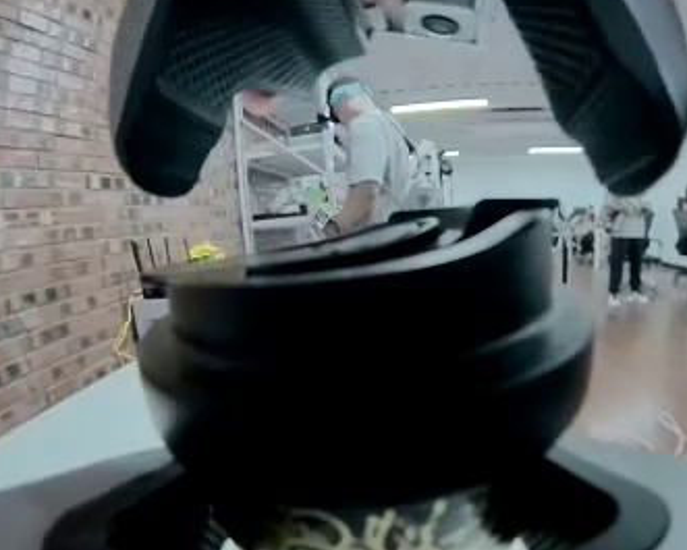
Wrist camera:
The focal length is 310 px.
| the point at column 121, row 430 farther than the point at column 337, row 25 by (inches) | 7 |
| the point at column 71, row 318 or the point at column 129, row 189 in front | point at column 71, row 318 |
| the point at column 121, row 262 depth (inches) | 41 |
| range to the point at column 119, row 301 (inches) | 41 |
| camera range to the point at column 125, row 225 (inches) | 42 |
